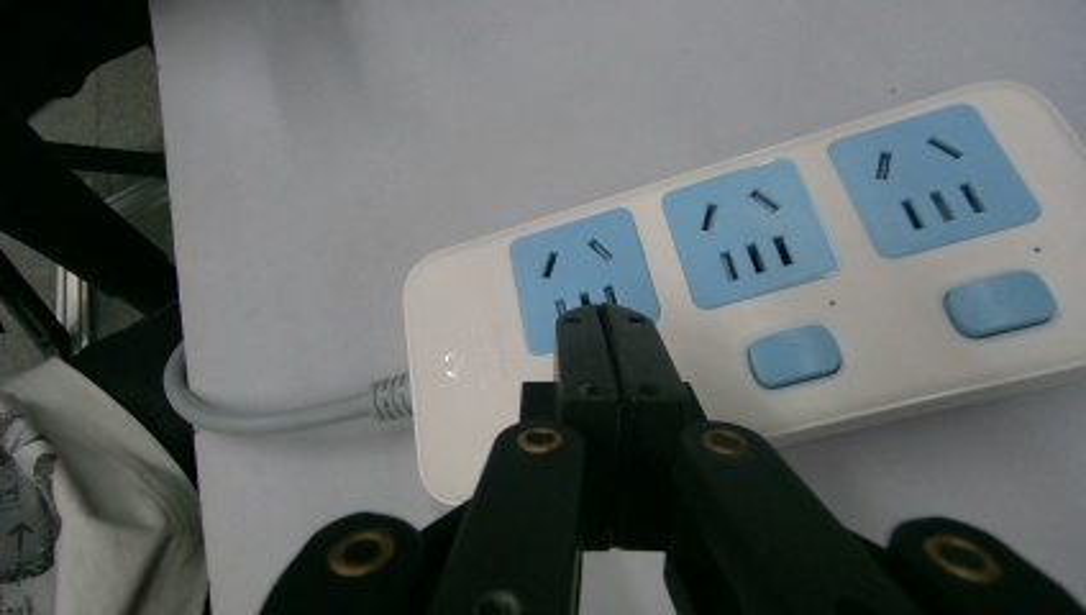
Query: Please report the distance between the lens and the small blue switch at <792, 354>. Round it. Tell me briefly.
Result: 5 inches or so.
